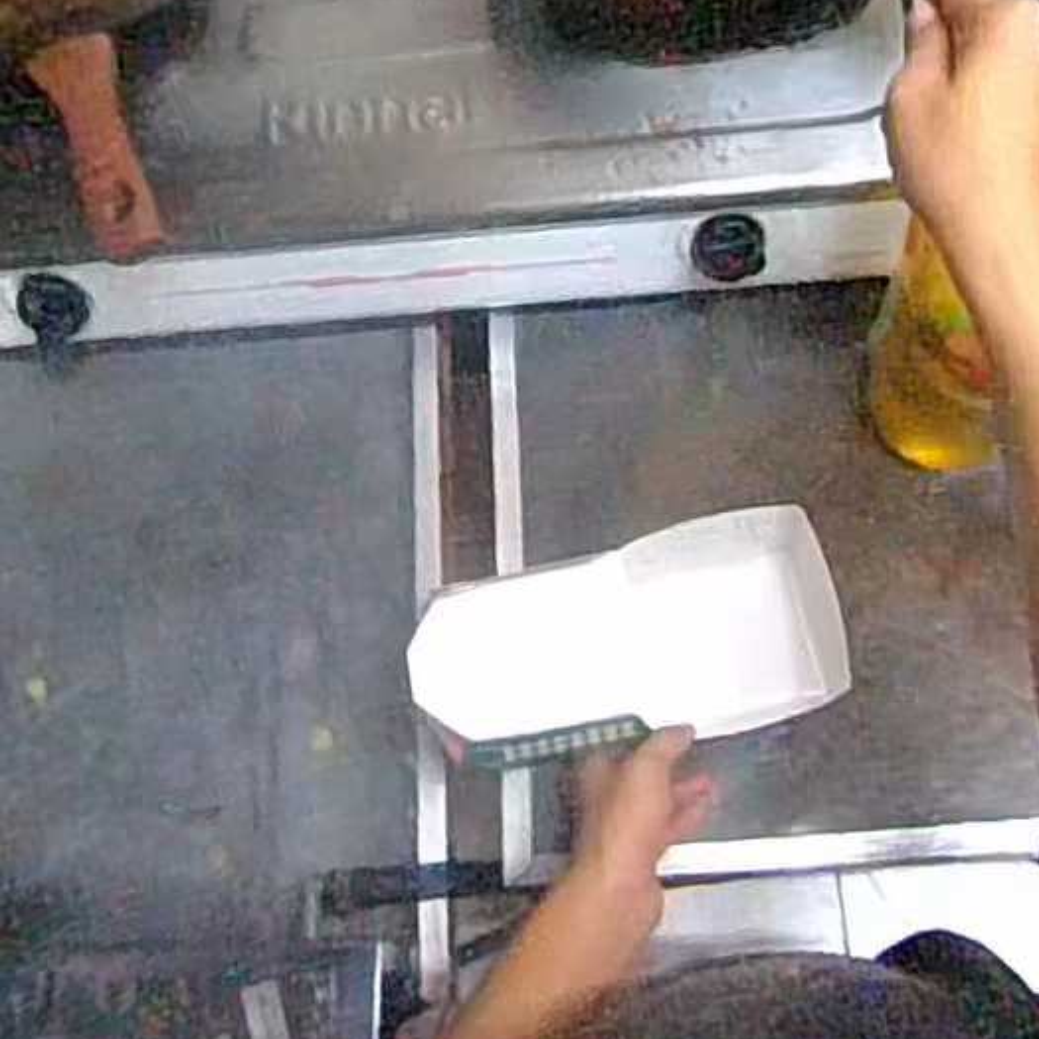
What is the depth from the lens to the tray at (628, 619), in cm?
70.0
